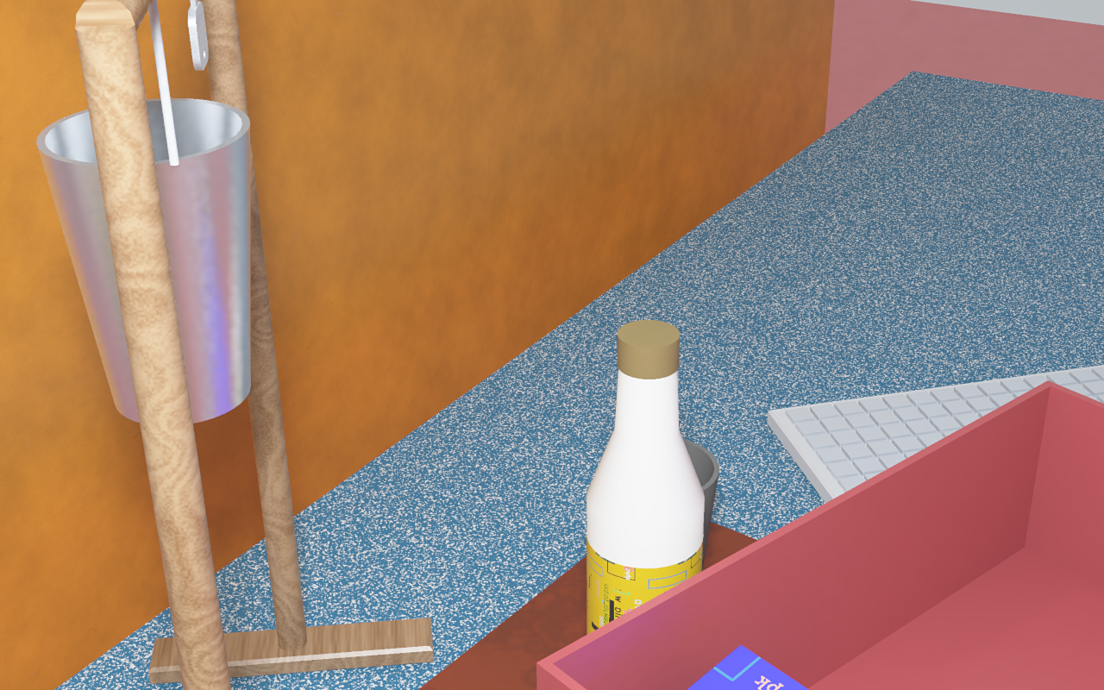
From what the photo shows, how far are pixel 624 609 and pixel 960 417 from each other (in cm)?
40.7

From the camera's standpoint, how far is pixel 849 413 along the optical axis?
106.8 centimetres

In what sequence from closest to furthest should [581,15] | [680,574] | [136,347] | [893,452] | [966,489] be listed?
1. [136,347]
2. [680,574]
3. [966,489]
4. [893,452]
5. [581,15]

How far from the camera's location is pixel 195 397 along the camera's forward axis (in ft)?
1.913

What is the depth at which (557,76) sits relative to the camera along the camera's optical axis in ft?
4.463

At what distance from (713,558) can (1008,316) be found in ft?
1.446

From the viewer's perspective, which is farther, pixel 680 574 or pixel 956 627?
pixel 956 627

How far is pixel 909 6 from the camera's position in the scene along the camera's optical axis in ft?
16.698

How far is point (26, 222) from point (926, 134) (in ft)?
3.497

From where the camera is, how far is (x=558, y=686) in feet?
2.164

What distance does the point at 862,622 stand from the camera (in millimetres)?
839

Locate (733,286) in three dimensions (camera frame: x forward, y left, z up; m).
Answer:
(1.300, -0.159, 0.051)

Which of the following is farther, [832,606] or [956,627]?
[956,627]

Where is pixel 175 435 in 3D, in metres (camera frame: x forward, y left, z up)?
(0.475, 0.121, -0.029)

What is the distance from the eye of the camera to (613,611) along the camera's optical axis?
75.8 centimetres

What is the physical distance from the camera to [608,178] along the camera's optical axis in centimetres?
149.0

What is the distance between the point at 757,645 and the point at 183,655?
35.4cm
